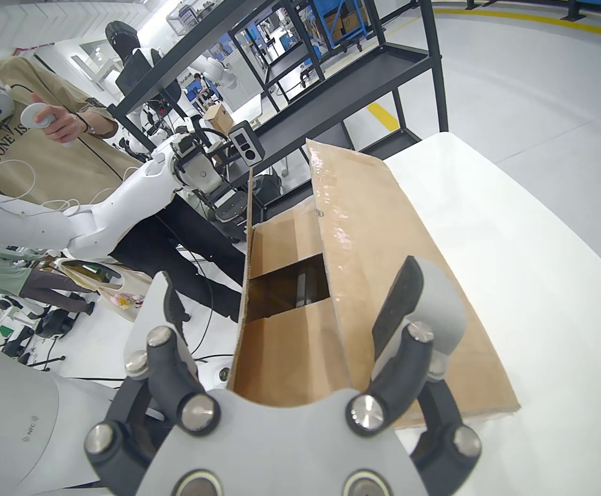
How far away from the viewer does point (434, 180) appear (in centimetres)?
46.5

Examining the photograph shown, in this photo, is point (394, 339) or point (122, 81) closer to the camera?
point (394, 339)

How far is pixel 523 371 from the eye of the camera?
0.780 feet

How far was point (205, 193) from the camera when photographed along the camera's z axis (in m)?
0.37

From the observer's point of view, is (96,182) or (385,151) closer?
(96,182)

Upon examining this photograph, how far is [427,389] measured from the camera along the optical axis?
72 mm

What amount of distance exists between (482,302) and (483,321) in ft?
0.09

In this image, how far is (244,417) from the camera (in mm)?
55

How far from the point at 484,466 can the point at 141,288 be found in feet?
4.19

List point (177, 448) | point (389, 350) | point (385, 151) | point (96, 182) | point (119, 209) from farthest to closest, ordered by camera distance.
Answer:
point (385, 151), point (96, 182), point (119, 209), point (389, 350), point (177, 448)

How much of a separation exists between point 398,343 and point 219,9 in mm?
683

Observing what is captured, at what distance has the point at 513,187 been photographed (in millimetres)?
367

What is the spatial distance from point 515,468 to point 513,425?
0.04 metres

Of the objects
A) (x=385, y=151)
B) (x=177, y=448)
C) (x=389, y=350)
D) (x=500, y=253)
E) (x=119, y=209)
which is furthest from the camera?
(x=385, y=151)

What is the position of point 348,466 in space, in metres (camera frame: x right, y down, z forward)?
(0.011, 0.049, 0.047)

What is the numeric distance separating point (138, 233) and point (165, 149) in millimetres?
422

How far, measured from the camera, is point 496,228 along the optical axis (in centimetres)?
34.4

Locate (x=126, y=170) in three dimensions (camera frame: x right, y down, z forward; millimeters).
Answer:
(-547, -236, 701)

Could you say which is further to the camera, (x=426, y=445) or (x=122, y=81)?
(x=122, y=81)

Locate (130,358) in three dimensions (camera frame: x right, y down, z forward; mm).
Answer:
(-55, 37, 72)

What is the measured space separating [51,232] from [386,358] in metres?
0.66

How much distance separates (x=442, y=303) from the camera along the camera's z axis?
7.5 cm

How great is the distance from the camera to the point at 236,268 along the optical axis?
3.152 ft
